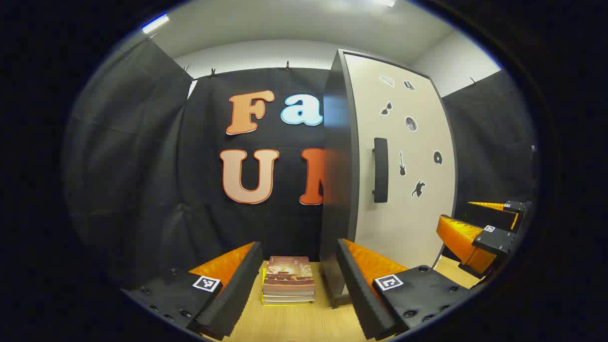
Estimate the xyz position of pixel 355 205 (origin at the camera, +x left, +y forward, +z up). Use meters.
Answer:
(-0.113, 0.328, -0.084)

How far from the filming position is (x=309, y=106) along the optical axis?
2.760 ft

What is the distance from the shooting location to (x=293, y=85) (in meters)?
0.862

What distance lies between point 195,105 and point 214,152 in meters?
0.407

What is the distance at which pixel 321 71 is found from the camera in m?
0.877

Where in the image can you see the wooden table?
[300, 329]

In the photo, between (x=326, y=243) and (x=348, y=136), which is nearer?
(x=348, y=136)

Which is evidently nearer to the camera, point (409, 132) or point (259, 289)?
point (409, 132)

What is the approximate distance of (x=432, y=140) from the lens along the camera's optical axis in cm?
34.2

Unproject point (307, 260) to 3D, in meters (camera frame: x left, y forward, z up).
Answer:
(-0.018, 0.595, -0.443)

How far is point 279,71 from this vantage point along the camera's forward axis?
0.861m

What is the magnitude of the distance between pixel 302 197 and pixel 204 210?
575mm

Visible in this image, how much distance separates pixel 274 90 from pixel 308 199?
74.6 centimetres

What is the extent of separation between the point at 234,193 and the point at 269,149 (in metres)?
0.323

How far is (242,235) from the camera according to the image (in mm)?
762

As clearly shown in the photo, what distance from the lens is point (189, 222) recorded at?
695 millimetres

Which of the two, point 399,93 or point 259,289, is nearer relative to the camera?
point 399,93

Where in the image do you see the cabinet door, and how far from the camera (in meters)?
(408, 208), 0.327 meters

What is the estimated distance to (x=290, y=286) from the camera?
0.389m
